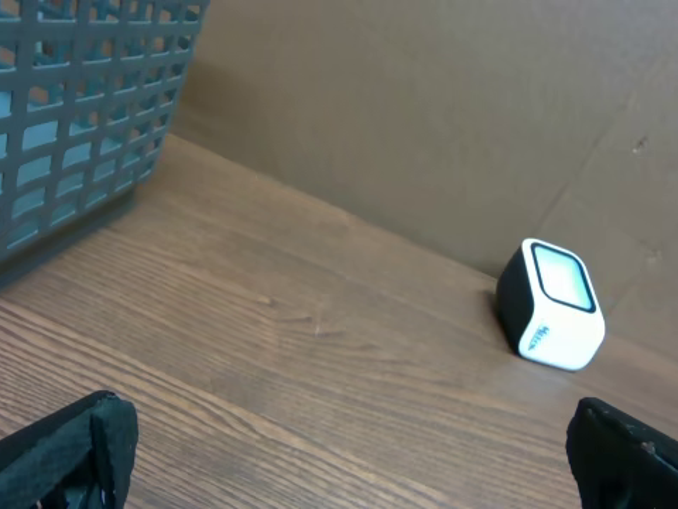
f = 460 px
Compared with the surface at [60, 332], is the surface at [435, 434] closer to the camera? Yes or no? no
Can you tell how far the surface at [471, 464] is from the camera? 332mm
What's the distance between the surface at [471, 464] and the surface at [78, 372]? 273mm
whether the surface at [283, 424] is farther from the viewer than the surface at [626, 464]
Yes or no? yes
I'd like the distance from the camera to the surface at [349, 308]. 441mm
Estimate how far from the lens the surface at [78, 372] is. 280mm
